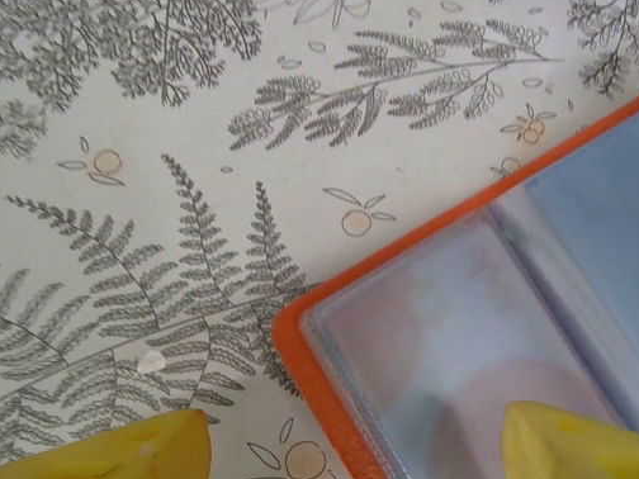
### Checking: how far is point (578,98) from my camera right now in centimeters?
15.8 centimetres.

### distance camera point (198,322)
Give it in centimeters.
13.6 centimetres.

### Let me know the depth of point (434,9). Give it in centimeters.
16.2 centimetres.

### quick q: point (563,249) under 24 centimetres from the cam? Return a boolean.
True

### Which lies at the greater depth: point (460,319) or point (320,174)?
Point (320,174).

